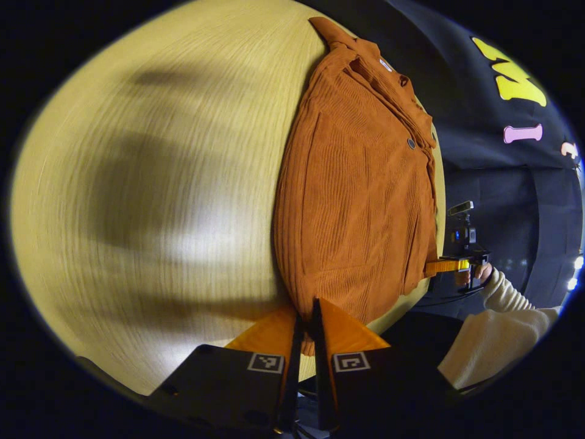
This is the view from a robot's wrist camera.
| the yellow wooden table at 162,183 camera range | 3.3 inches. |
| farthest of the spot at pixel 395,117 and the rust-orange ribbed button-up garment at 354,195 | The spot at pixel 395,117. |
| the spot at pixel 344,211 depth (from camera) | 6.1 inches. |
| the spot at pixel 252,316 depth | 4.6 inches. |
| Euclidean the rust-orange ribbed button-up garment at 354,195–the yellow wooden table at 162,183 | 5.8 inches. |
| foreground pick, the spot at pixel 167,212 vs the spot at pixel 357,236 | The spot at pixel 167,212. |
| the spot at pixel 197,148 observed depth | 3.7 inches. |
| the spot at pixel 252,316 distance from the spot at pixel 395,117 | 13.1 inches. |
